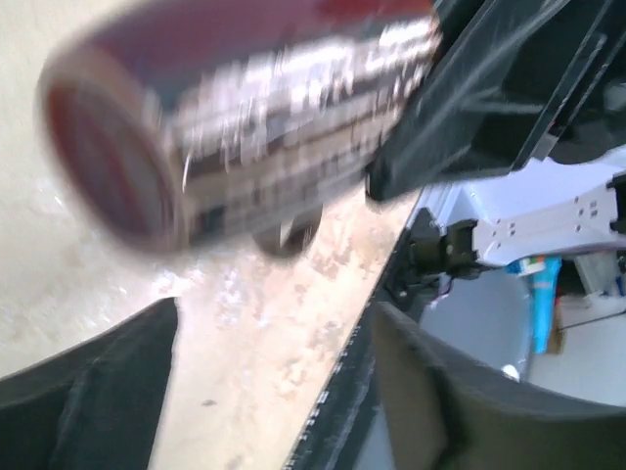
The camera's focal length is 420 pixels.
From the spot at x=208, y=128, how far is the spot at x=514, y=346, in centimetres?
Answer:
approximately 108 centimetres
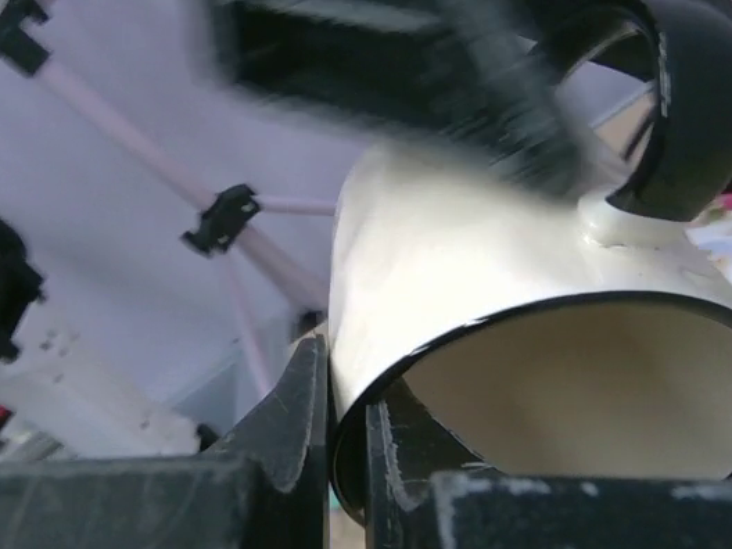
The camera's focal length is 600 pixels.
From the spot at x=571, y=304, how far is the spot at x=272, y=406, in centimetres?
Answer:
approximately 5 centimetres
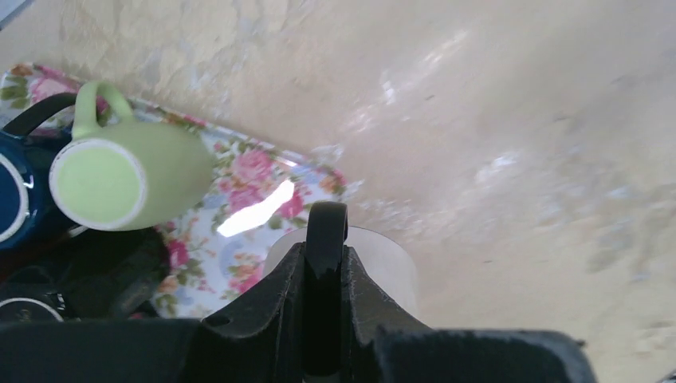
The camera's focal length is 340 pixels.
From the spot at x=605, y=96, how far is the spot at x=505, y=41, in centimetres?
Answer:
approximately 12 centimetres
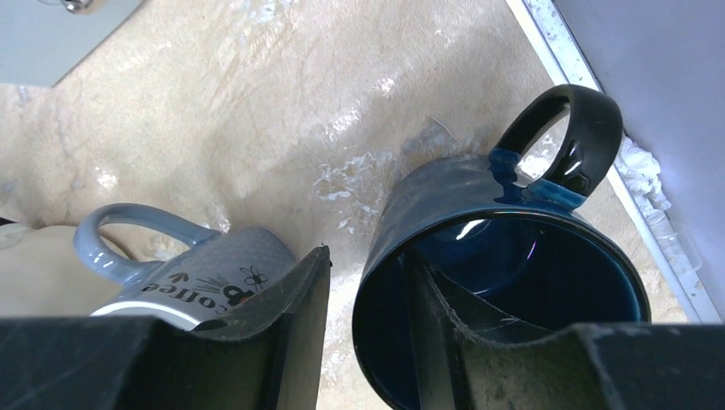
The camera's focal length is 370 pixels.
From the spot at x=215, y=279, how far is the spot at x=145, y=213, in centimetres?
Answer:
approximately 5 centimetres
